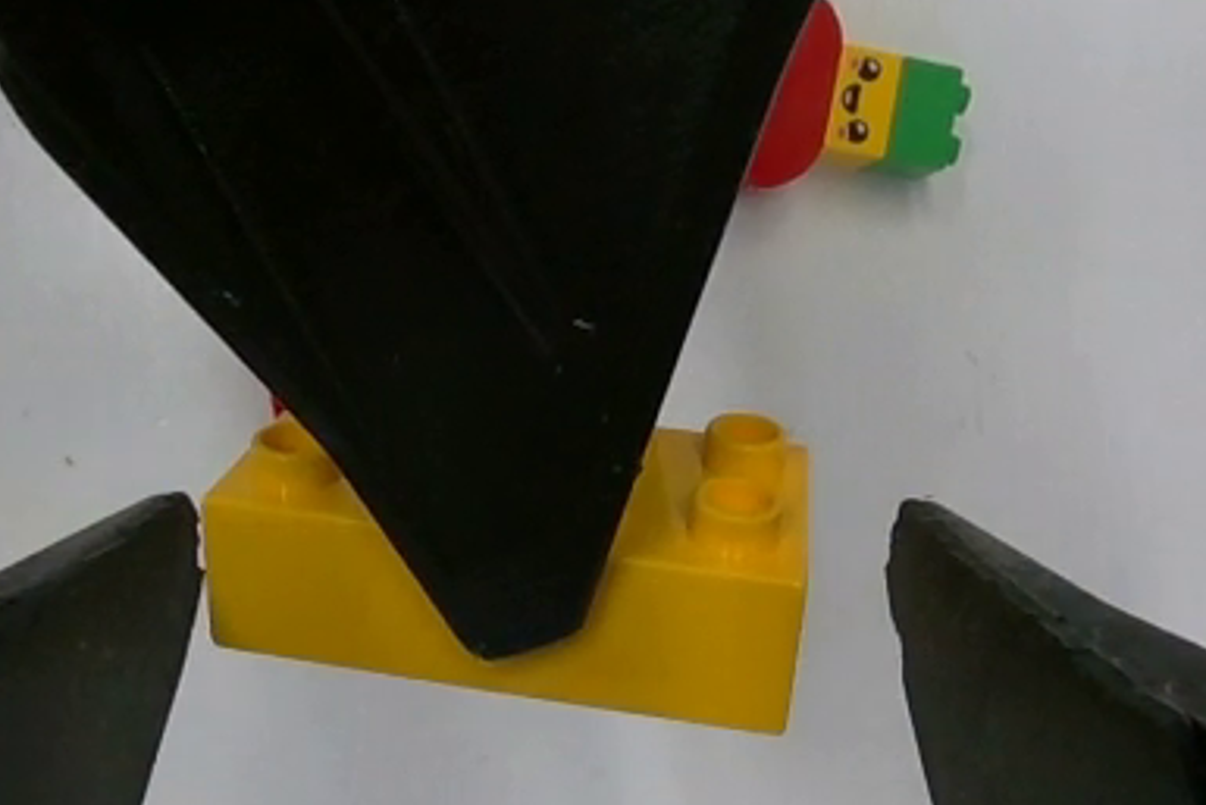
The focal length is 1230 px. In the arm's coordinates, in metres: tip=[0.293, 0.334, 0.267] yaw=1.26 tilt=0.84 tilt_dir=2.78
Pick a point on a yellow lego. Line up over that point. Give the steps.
Yellow lego: at (693, 631)
Where the gripper would land: (538, 524)
Gap right in the image ≈ 0.016 m
Gap up in the image ≈ -0.007 m
Image right, in the arm's axes = (cos(yaw), sin(yaw)) = (cos(1.26), sin(1.26)) = (0.306, 0.952)
Image up, in the arm's axes = (-sin(yaw), cos(yaw)) = (-0.952, 0.306)
Move = gap right × image right + gap up × image up = 0.016 × (0.306, 0.952) + (-0.007) × (-0.952, 0.306) = (0.012, 0.013) m
Goal = tip + move = (0.293, 0.334) + (0.012, 0.013) = (0.305, 0.347) m
Distance to move = √(0.012² + 0.013²) = 0.018 m
Lined up before the move (within 0.02 m)? 0.018 < 0.02, so yes
